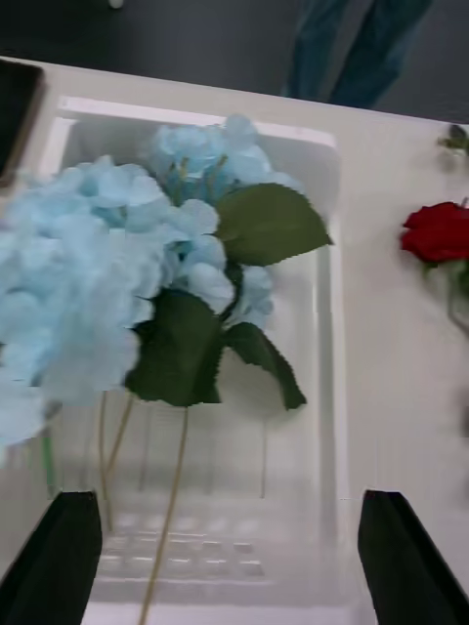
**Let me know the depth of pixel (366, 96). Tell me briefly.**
The estimated depth of pixel (366, 96) from the camera is 1.172 metres.

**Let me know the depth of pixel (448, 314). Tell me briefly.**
The estimated depth of pixel (448, 314) from the camera is 0.431 metres.

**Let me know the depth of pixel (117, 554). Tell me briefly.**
The estimated depth of pixel (117, 554) from the camera is 0.284 metres.

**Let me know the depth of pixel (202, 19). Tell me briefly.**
The estimated depth of pixel (202, 19) from the camera is 1.526 metres.

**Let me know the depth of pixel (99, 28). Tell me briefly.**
The estimated depth of pixel (99, 28) from the camera is 1.465 metres.

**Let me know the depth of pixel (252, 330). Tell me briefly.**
The estimated depth of pixel (252, 330) from the camera is 0.341 metres.

